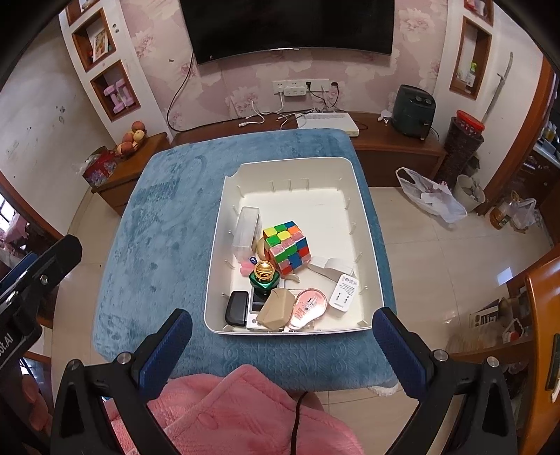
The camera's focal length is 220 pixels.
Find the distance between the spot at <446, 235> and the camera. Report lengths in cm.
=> 106.1 cm
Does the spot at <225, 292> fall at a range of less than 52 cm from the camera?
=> yes
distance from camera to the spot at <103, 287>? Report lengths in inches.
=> 15.4 in
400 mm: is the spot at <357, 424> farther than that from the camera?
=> yes
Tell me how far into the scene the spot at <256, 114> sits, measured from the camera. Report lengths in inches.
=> 49.6 in
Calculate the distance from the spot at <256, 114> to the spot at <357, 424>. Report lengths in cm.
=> 179.2 cm
